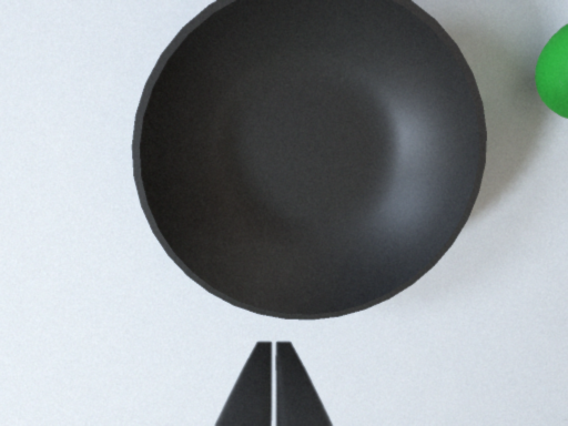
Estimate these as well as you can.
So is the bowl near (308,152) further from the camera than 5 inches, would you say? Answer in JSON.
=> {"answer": true}
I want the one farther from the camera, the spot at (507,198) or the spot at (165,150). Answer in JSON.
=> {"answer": "spot at (507,198)"}
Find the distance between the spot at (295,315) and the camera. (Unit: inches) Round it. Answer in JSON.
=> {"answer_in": 8}
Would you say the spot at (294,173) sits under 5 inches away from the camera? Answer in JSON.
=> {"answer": false}
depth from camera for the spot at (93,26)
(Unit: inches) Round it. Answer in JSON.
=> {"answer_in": 7}
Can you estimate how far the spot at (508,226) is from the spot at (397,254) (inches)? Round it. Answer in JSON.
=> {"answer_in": 3}
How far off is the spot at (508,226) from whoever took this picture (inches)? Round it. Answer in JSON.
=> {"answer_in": 9}
